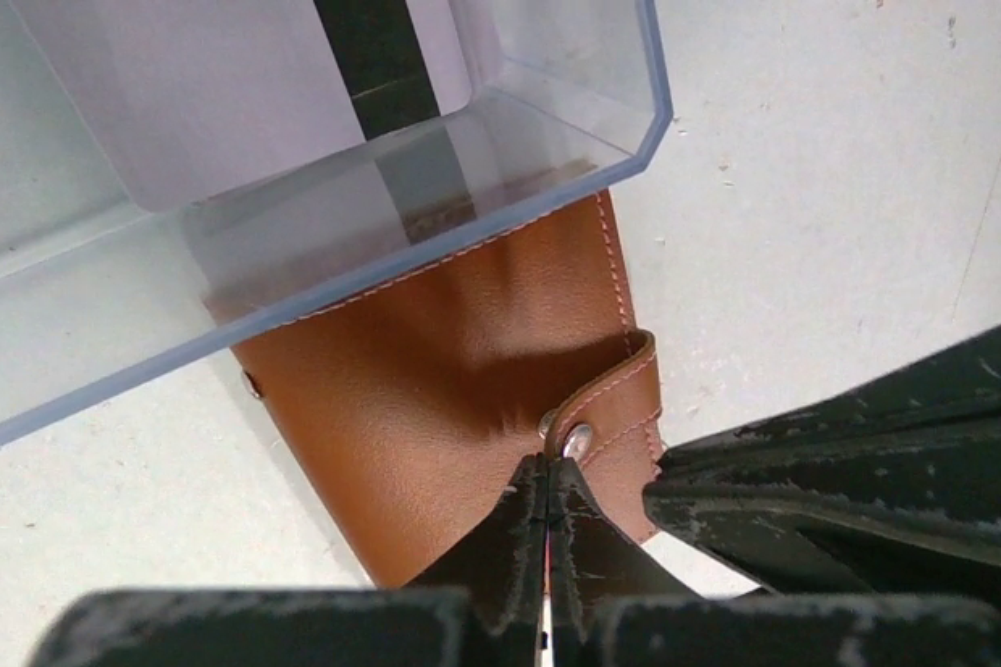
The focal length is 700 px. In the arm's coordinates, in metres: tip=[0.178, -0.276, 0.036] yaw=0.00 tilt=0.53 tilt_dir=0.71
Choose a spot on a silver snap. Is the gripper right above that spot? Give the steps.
Silver snap: pixel (578, 440)
Spot straight below the gripper: (526, 444)
Error right in the picture ≈ 0.010 m
Error up in the picture ≈ 0.002 m
Picture right, in the arm's axes = (cos(yaw), sin(yaw)) = (cos(0.00), sin(0.00)) = (1.000, 0.000)
Picture up, in the arm's axes = (-sin(yaw), cos(yaw)) = (0.000, 1.000)
Move = error right × picture right + error up × picture up = 0.010 × (1.000, 0.000) + 0.002 × (0.000, 1.000) = (0.010, 0.002) m
Goal = tip + move = (0.178, -0.276) + (0.010, 0.002) = (0.188, -0.274) m
Distance to move = √(0.010² + 0.002²) = 0.010 m
Lined up (within 0.02 m)? 0.010 < 0.02, so yes
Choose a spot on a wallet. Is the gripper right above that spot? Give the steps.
Wallet: pixel (478, 364)
Spot straight below the gripper: (526, 444)
Error right in the picture ≈ -0.010 m
Error up in the picture ≈ 0.022 m
Picture right, in the arm's axes = (cos(yaw), sin(yaw)) = (cos(0.00), sin(0.00)) = (1.000, 0.000)
Picture up, in the arm's axes = (-sin(yaw), cos(yaw)) = (0.000, 1.000)
Move = error right × picture right + error up × picture up = -0.010 × (1.000, 0.000) + 0.022 × (0.000, 1.000) = (-0.010, 0.022) m
Goal = tip + move = (0.178, -0.276) + (-0.010, 0.022) = (0.168, -0.254) m
Distance to move = √((-0.010)² + 0.022²) = 0.024 m
Lined up (within 0.02 m)? 0.024 ≥ 0.02, so no
